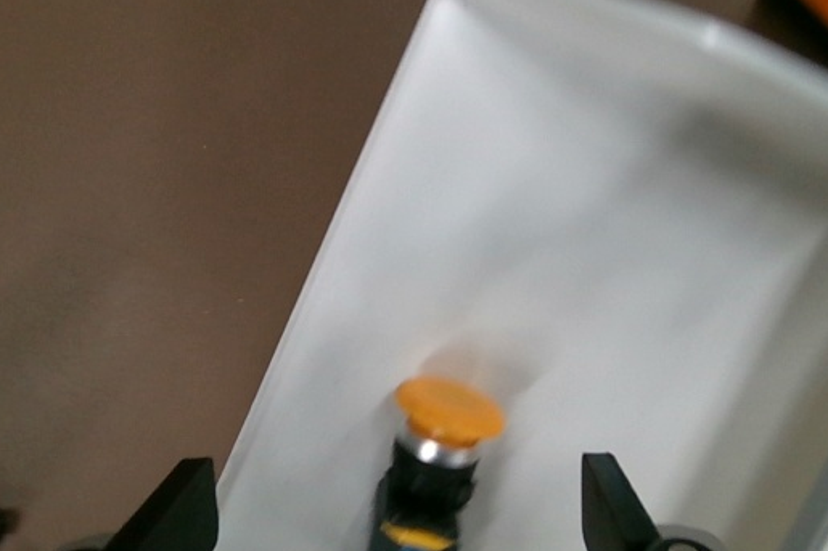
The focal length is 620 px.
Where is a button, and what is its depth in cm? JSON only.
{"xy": [450, 412], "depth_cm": 23.4}
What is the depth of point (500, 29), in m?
0.211
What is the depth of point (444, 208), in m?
0.231
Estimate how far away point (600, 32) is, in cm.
19.1
